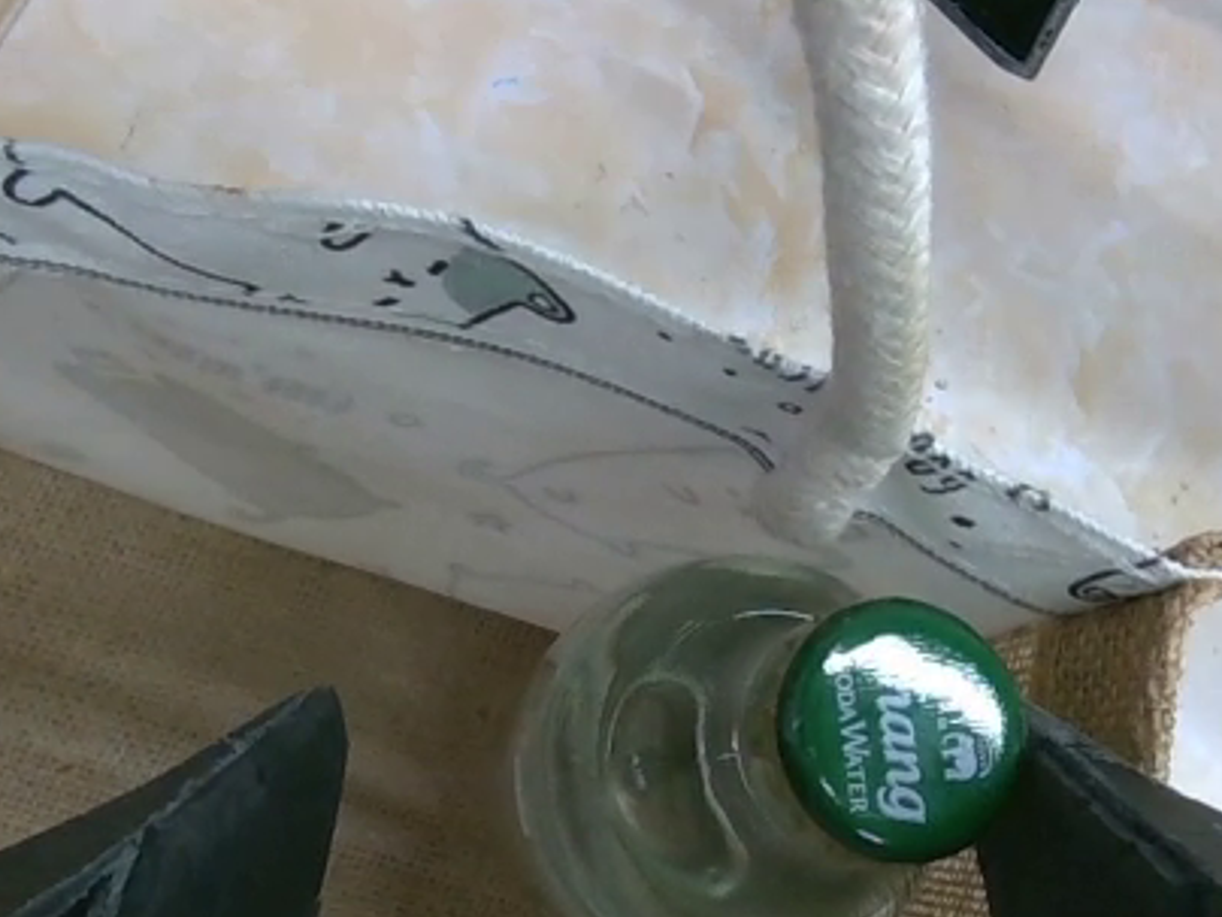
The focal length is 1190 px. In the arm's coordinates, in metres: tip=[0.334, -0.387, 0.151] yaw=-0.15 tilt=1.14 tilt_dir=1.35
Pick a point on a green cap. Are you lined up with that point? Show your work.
Green cap: pixel (899, 724)
Where the gripper would land if lowered straight down: (642, 737)
Error right in the picture ≈ 0.020 m
Error up in the picture ≈ -0.004 m
Picture right, in the arm's axes = (cos(yaw), sin(yaw)) = (cos(-0.15), sin(-0.15)) = (0.989, -0.149)
Picture up, in the arm's axes = (-sin(yaw), cos(yaw)) = (0.149, 0.989)
Move = error right × picture right + error up × picture up = 0.020 × (0.989, -0.149) + (-0.004) × (0.149, 0.989) = (0.019, -0.007) m
Target = tip + move = (0.334, -0.387) + (0.019, -0.007) = (0.353, -0.394) m
Distance to move = √(0.019² + (-0.007)²) = 0.02025 m
Lined up (within 0.02 m)? 0.02025 ≥ 0.02, so no
